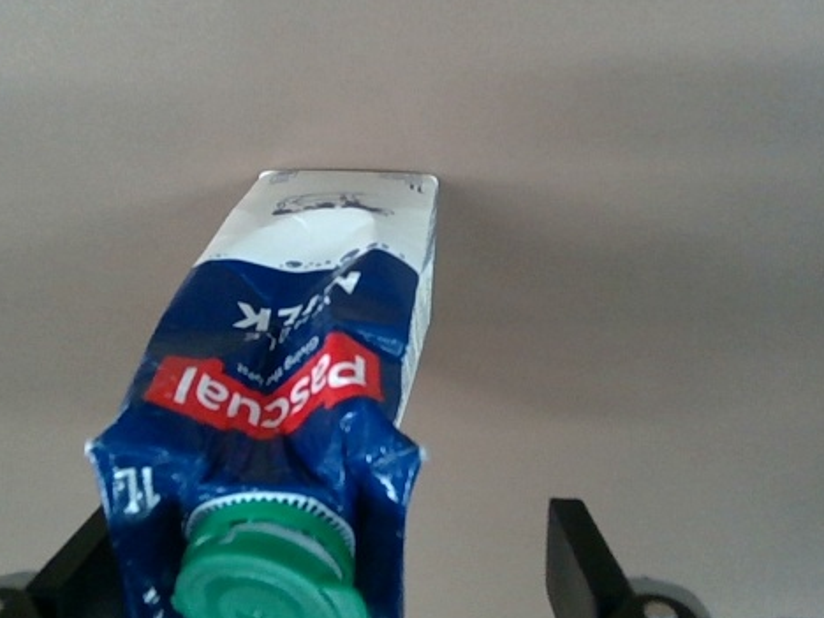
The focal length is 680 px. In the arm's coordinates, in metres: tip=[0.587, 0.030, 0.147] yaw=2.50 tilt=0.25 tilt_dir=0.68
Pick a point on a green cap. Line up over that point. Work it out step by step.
Green cap: pixel (263, 585)
Where the gripper would land: (391, 285)
Error right in the image ≈ -0.008 m
Error up in the image ≈ 0.026 m (measured in the arm's xy plane; from this camera angle, the point appears below the landing spot)
Image right, in the arm's axes = (cos(yaw), sin(yaw)) = (cos(2.50), sin(2.50)) = (-0.801, 0.598)
Image up, in the arm's axes = (-sin(yaw), cos(yaw)) = (-0.598, -0.801)
Move = error right * image right + error up * image up = -0.008 * (-0.801, 0.598) + 0.026 * (-0.598, -0.801) = (-0.009, -0.026) m
Goal = tip + move = (0.587, 0.030) + (-0.009, -0.026) = (0.578, 0.004) m
Distance to move = sqrt((-0.009)^2 + (-0.026)^2) = 0.028 m
Lined up before moving (within 0.02 m)? 0.028 >= 0.02, so no
